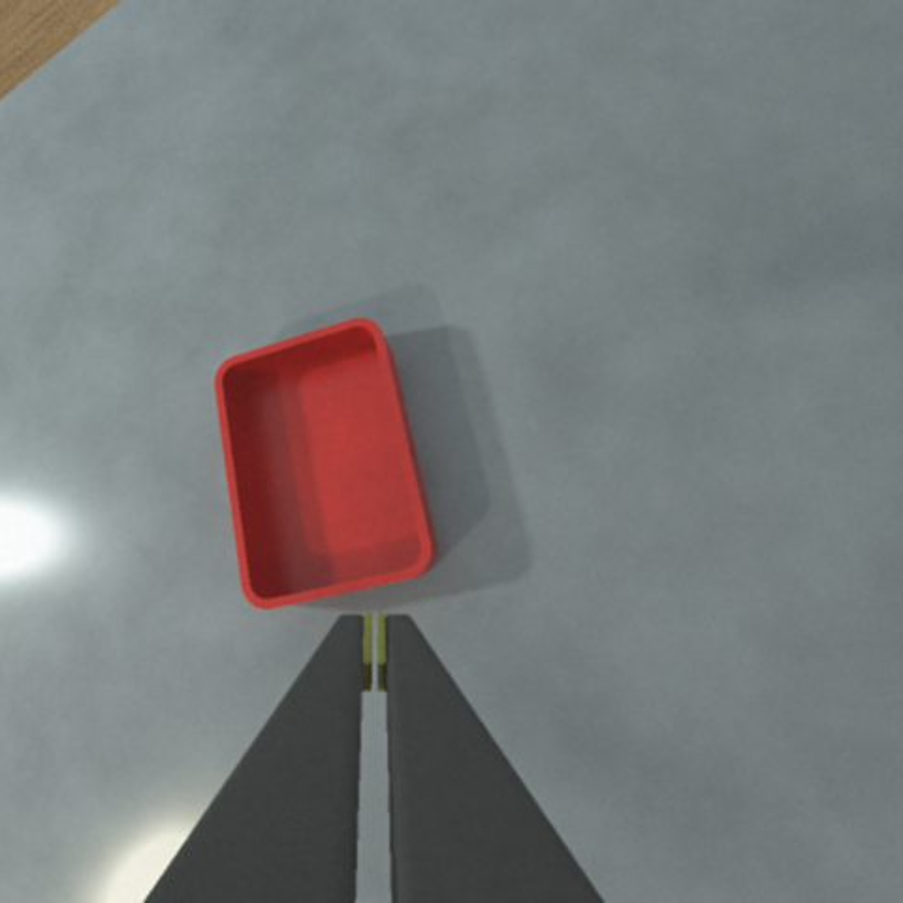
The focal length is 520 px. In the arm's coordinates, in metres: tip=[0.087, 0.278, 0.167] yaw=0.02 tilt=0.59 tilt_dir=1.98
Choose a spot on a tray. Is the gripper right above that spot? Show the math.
Tray: pixel (322, 467)
Where the gripper would land: (440, 592)
Gap right in the image: about -0.053 m
Gap up in the image: about 0.055 m
Image right, in the arm's axes = (cos(yaw), sin(yaw)) = (cos(0.02), sin(0.02)) = (1.000, 0.020)
Image up, in the arm's axes = (-sin(yaw), cos(yaw)) = (-0.020, 1.000)
Move = gap right * image right + gap up * image up = -0.053 * (1.000, 0.020) + 0.055 * (-0.020, 1.000) = (-0.054, 0.054) m
Goal = tip + move = (0.087, 0.278) + (-0.054, 0.054) = (0.033, 0.332) m
Distance to move = sqrt((-0.054)^2 + 0.054^2) = 0.076 m
Lined up (within 0.02 m)? 0.076 >= 0.02, so no
